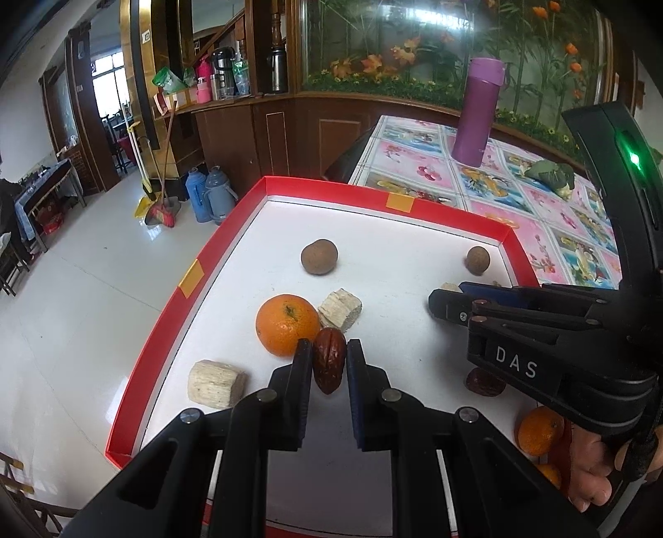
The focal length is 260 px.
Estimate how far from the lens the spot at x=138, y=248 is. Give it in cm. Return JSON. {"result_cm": 140.5}
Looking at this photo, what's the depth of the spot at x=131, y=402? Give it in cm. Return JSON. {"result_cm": 9.5}
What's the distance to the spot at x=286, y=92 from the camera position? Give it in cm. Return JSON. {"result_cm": 113.7}
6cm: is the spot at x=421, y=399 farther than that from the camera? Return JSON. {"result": true}
